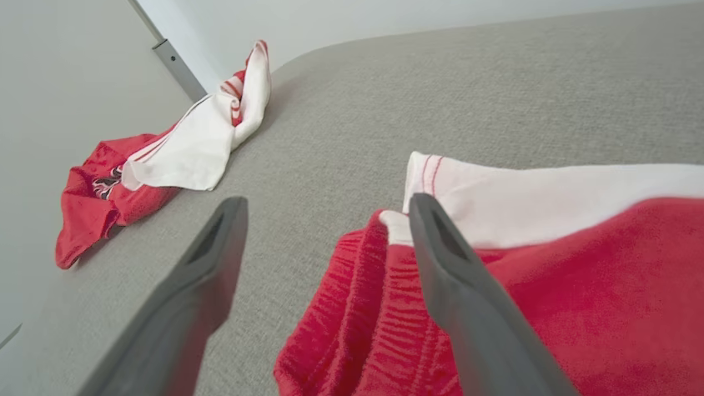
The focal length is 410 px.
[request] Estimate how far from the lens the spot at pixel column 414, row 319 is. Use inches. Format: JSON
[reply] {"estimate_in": 5.0}
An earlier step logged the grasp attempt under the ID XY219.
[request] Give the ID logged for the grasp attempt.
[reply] XY219
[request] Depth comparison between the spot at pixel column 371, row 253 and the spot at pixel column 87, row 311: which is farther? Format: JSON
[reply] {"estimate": "spot at pixel column 87, row 311"}
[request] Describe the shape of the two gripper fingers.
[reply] They are long, narrow bars with rounded tips.
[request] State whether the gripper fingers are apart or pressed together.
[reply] Apart
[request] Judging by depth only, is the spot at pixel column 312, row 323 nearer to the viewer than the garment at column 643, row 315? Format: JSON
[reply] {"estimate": false}
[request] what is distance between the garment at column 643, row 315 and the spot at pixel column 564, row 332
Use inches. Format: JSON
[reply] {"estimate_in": 0.8}
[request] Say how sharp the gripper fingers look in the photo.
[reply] Blurry and out of focus
